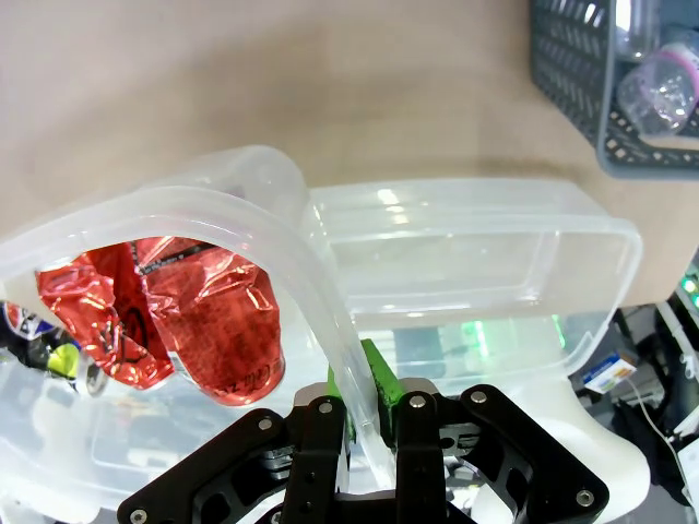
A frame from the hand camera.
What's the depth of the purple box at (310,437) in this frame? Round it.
I can't spot any purple box.
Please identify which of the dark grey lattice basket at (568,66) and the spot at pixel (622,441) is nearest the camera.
The dark grey lattice basket at (568,66)
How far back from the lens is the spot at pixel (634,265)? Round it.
27 centimetres
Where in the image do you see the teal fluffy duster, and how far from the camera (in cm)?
I can't spot any teal fluffy duster.
